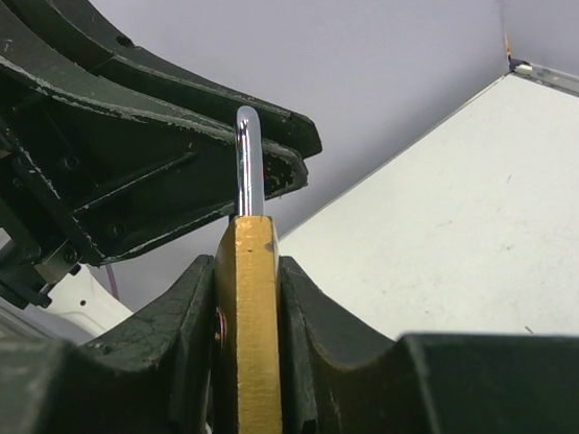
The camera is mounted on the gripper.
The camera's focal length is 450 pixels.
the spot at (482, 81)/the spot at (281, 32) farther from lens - The spot at (482, 81)
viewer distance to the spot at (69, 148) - 13.8 cm
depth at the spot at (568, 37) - 77.0 cm
